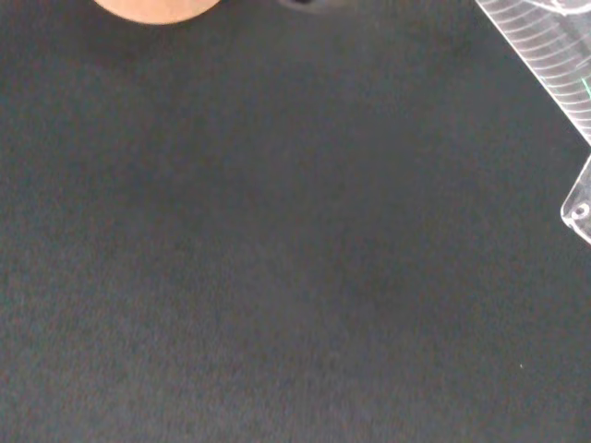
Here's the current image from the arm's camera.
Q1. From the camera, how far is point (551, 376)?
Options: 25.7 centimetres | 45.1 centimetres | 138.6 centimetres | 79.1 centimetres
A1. 25.7 centimetres

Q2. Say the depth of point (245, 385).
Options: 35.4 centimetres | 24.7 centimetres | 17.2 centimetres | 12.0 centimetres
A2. 24.7 centimetres

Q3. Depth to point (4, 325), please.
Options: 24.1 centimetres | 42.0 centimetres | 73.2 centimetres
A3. 24.1 centimetres

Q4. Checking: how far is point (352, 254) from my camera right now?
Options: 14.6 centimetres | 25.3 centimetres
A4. 25.3 centimetres

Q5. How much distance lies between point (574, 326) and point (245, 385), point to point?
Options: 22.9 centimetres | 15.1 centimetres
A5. 15.1 centimetres

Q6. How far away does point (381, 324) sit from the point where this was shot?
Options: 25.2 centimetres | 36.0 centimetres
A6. 25.2 centimetres

